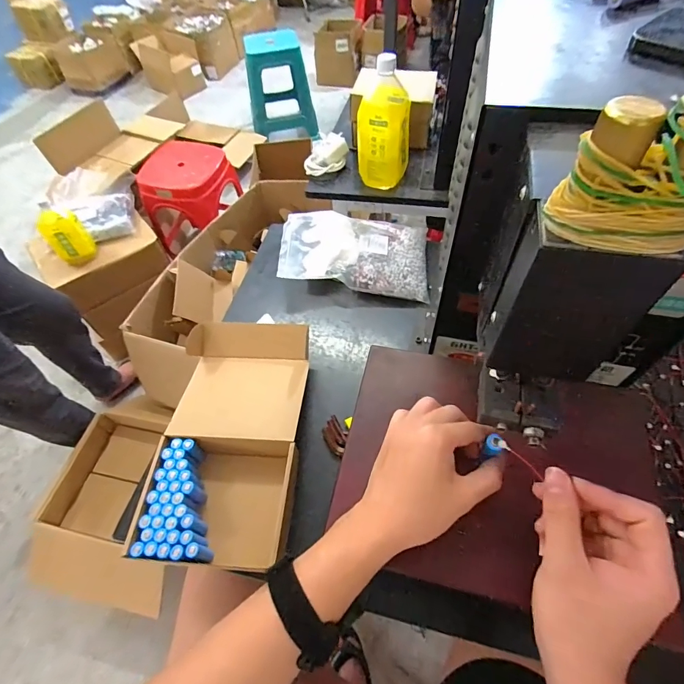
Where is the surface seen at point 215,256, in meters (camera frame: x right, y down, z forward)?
(-0.393, -0.267, 1.215)

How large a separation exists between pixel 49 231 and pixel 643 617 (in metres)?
1.486

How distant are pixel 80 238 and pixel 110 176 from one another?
14.00 inches

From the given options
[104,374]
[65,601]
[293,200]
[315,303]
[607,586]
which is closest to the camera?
[607,586]

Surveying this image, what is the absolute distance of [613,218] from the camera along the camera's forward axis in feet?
0.565

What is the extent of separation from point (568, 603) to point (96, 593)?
126.6 cm

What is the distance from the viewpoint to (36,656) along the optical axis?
993mm

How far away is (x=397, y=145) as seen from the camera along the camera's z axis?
2.216 feet

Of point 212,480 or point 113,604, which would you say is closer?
point 212,480

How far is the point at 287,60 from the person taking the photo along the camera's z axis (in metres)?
2.076

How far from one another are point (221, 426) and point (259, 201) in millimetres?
1108

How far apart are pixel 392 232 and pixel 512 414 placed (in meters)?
0.457

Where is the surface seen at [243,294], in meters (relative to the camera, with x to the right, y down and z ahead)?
(-0.172, -0.084, 0.685)

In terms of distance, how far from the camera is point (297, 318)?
63.2 cm

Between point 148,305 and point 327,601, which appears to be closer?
point 327,601

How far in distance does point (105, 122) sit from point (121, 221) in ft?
2.162

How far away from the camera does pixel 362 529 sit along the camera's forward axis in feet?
0.955

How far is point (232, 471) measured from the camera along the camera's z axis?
1.583 feet

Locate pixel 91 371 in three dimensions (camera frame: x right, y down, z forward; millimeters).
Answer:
(-794, 94, 1234)

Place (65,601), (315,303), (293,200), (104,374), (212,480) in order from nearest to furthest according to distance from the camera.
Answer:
(212,480) < (315,303) < (65,601) < (104,374) < (293,200)

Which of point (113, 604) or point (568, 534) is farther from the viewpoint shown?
point (113, 604)

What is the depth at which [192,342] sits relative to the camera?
0.560m

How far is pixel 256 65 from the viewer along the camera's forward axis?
205.0 cm
